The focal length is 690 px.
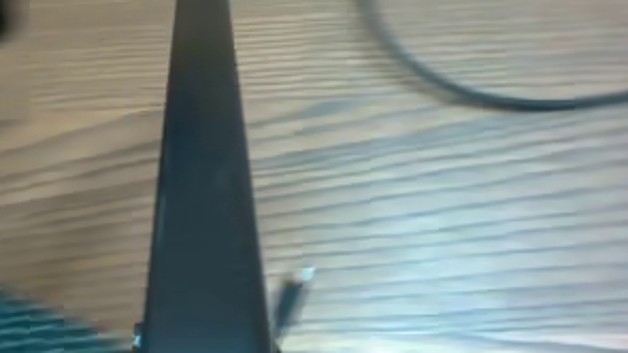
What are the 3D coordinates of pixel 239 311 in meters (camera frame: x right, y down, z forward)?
(-0.007, 0.012, 0.064)

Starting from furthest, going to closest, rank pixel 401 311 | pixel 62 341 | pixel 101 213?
pixel 101 213
pixel 401 311
pixel 62 341

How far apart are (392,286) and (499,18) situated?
155mm

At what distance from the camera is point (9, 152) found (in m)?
0.37

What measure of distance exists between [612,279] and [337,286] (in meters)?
0.12

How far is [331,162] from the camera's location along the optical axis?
355mm

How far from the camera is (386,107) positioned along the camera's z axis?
1.192 feet

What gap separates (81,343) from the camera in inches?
5.68

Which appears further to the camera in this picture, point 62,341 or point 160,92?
point 160,92

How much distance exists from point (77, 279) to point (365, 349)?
145 millimetres

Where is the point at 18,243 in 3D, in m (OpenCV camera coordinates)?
(-0.155, 0.036, 0.350)

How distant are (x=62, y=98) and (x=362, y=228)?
18.2cm

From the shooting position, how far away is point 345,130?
36.0cm

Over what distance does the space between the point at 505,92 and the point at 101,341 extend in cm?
27.0

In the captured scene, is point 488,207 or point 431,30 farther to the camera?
point 431,30

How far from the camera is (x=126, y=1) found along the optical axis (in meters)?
0.40

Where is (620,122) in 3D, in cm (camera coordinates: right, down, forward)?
(14.7, -2.7, 35.3)

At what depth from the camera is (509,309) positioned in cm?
32.7

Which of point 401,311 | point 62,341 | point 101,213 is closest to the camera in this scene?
point 62,341

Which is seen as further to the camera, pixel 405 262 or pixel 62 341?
pixel 405 262

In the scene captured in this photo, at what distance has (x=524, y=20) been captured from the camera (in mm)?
375

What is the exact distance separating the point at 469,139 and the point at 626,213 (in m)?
0.08

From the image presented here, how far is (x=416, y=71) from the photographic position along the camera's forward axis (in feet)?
1.21
